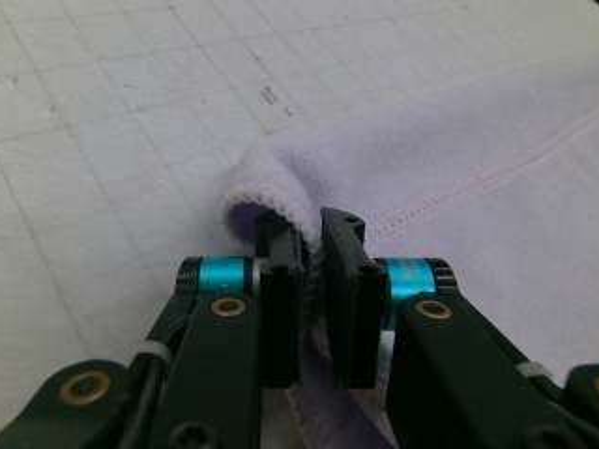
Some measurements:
Out of the spot at pixel (36, 290) and the spot at pixel (566, 232), which one is the farther away?
(A) the spot at pixel (566, 232) (B) the spot at pixel (36, 290)
Answer:
(A) the spot at pixel (566, 232)
Estimate depth: the spot at pixel (85, 268).
(A) 94 millimetres (B) 59 millimetres
Answer:
(A) 94 millimetres
distance from the spot at pixel (85, 268) to the spot at pixel (588, 105)?
(A) 274 millimetres (B) 390 millimetres (C) 556 millimetres
Answer:
(A) 274 millimetres
Say whether the spot at pixel (384, 79) sits closer to the lens than the spot at pixel (588, 105) does.
(A) No (B) Yes
Answer:
(B) Yes
How much distance separates the camera from the spot at pixel (560, 210)?
(A) 328 millimetres (B) 104 millimetres (C) 185 millimetres (D) 582 millimetres
Answer:
(C) 185 millimetres
Estimate depth: the spot at pixel (483, 296).
(A) 130 millimetres (B) 603 millimetres (C) 60 millimetres (D) 280 millimetres
Answer:
(A) 130 millimetres
I want to know how far the spot at pixel (36, 290) is from the spot at pixel (566, 232).
(A) 391 millimetres (B) 194 millimetres (C) 275 millimetres
Answer:
(B) 194 millimetres
